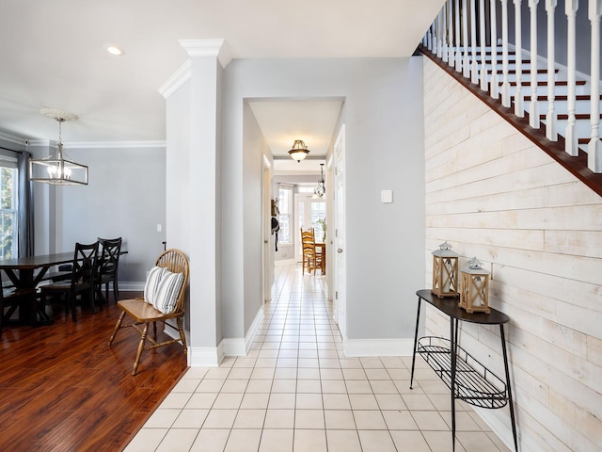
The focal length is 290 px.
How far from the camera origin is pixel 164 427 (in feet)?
5.50

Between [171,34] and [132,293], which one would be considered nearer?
[171,34]

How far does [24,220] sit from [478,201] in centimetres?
624

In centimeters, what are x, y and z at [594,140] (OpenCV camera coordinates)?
(114, -33, 113)

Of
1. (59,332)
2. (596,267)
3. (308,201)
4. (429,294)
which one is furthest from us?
(308,201)

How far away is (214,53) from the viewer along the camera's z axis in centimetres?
238

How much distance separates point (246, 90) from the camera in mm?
2584

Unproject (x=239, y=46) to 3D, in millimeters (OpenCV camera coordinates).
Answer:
(-508, -1478, 2406)

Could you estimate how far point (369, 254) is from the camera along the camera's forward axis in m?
2.55

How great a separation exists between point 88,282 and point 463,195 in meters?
4.46

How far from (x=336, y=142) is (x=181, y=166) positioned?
1.68 m

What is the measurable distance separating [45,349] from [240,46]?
3.27m

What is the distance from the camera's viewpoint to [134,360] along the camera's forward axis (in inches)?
101

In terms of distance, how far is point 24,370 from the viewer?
2350 mm

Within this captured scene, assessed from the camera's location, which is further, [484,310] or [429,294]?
[429,294]

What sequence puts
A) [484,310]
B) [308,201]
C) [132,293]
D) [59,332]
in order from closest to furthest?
[484,310]
[59,332]
[132,293]
[308,201]

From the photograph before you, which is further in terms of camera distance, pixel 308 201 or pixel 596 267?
pixel 308 201

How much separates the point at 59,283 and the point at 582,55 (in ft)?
19.6

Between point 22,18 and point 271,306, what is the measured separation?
3693mm

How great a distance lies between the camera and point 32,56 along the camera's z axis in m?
2.54

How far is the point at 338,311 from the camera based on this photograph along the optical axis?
3318mm

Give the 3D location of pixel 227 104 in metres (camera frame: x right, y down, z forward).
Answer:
(-0.66, -1.08, 2.59)

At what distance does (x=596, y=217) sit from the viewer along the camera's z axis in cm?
108
